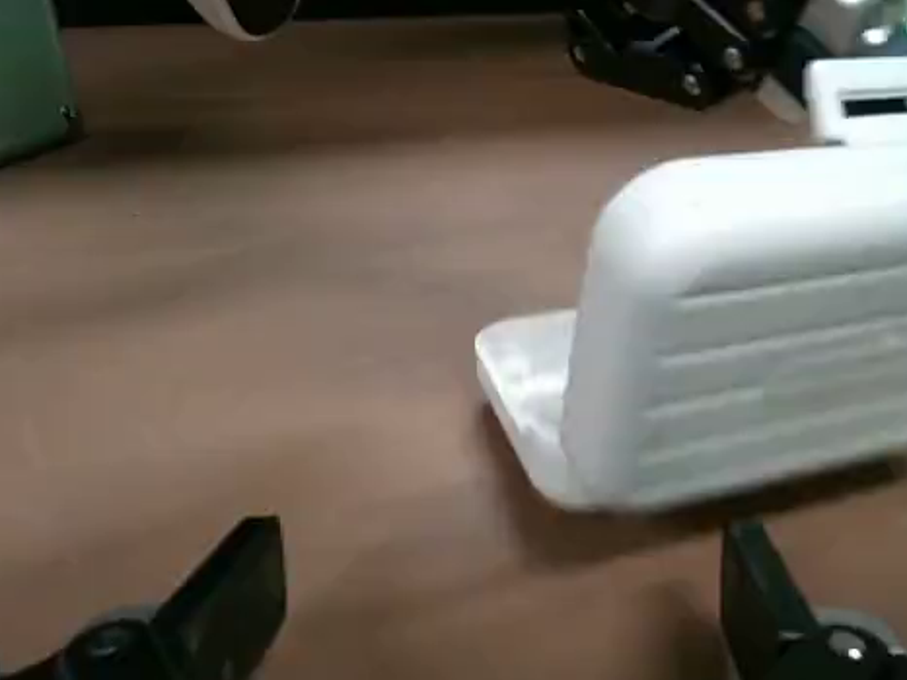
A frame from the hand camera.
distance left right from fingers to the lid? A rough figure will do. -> For the lid: 0.06 m right.
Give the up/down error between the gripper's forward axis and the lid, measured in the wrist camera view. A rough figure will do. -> The lid is 0.05 m up.
